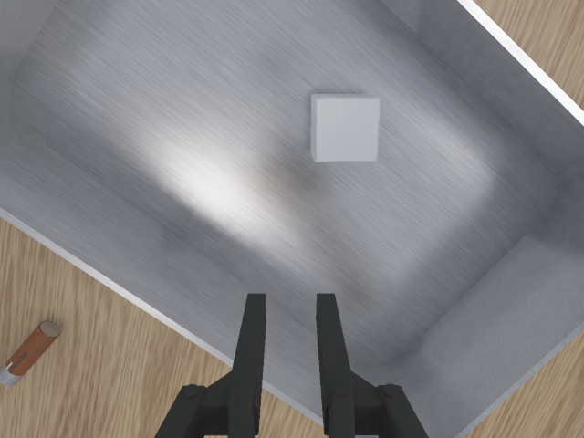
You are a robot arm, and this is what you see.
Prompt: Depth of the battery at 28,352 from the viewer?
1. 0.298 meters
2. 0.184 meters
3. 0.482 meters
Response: 1

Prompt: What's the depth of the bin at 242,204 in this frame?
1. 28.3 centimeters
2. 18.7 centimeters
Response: 1

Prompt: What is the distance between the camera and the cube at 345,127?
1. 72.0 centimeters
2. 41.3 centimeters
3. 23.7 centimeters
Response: 3

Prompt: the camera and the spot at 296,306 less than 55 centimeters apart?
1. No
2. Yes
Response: 2

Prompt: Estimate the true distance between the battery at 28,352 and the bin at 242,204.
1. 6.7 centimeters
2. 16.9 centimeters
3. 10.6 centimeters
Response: 2

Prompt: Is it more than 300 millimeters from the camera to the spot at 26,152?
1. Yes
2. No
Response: 2

